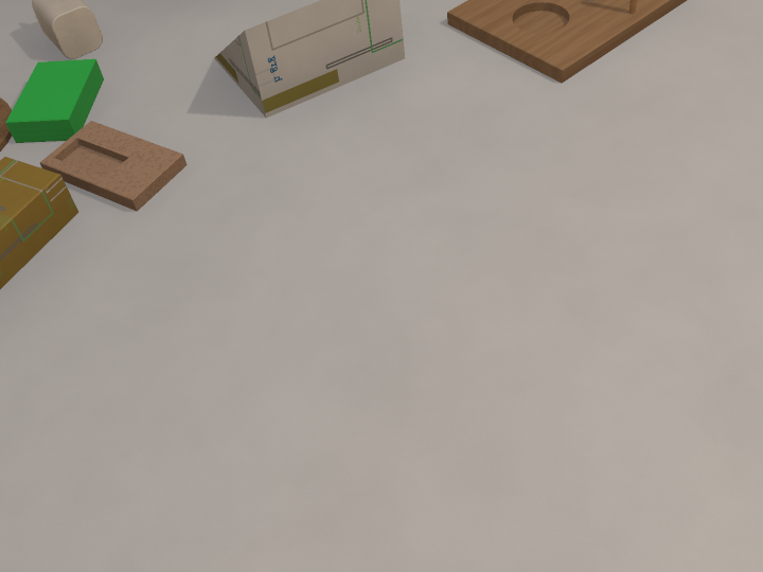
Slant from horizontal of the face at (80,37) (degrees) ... 90 degrees
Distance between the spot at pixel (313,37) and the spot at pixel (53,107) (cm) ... 17 cm
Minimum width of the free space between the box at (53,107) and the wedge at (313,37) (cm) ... 7 cm
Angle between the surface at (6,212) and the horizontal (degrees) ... 1 degree
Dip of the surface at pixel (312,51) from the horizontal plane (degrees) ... 90 degrees
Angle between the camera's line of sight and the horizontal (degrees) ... 48 degrees
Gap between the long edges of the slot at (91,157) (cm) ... 2 cm
